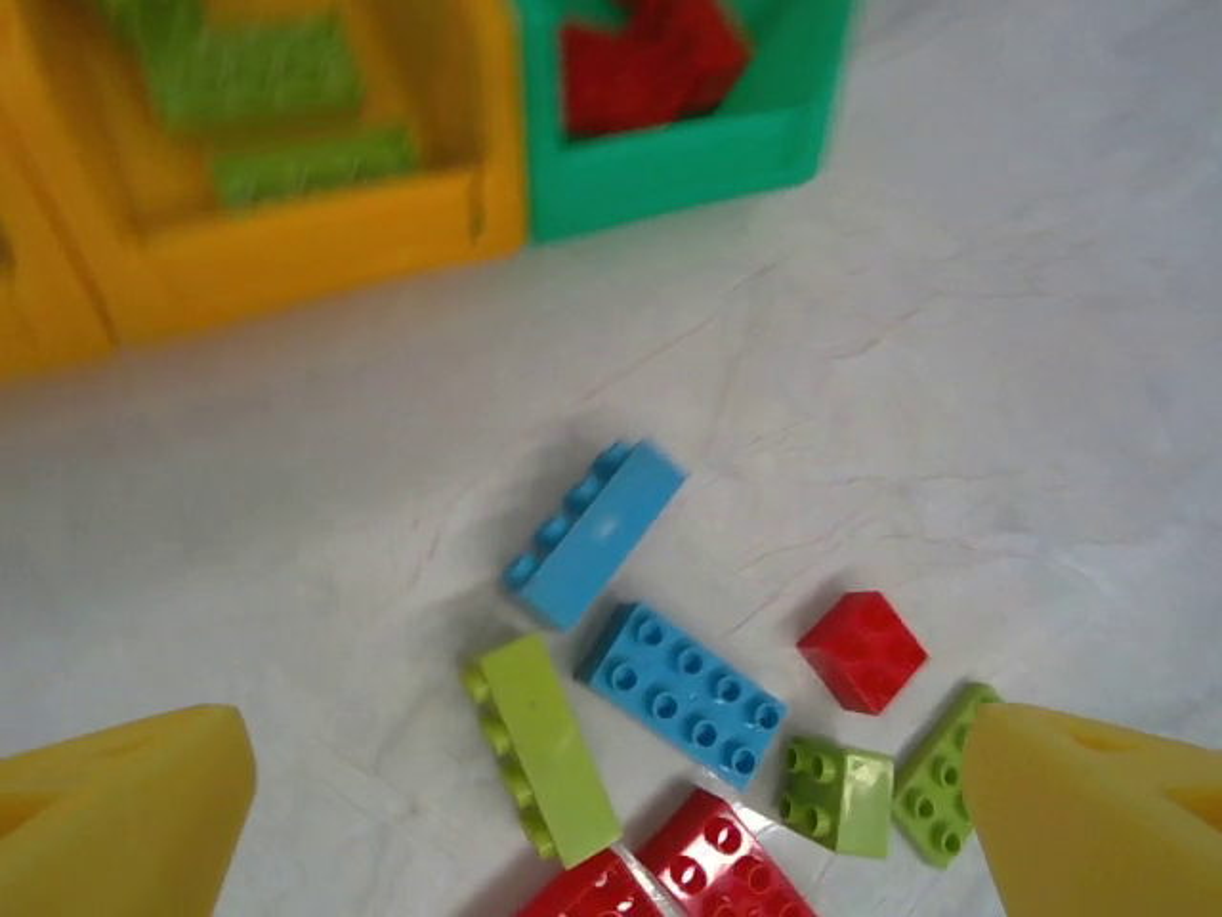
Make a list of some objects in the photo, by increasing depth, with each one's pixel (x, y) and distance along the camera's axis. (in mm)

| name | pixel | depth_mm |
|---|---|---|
| green toy brick | [547, 765] | 212 |
| blue toy brick | [577, 551] | 227 |
| red toy brick | [703, 856] | 232 |
| yellow plastic bin | [136, 201] | 233 |
| green toy brick | [241, 180] | 236 |
| green toy brick | [839, 797] | 237 |
| blue toy brick | [642, 663] | 239 |
| green toy brick | [230, 77] | 240 |
| red toy brick | [862, 650] | 263 |
| green plastic bin | [772, 132] | 264 |
| red toy brick | [613, 83] | 268 |
| green toy brick | [930, 810] | 270 |
| red toy brick | [699, 35] | 276 |

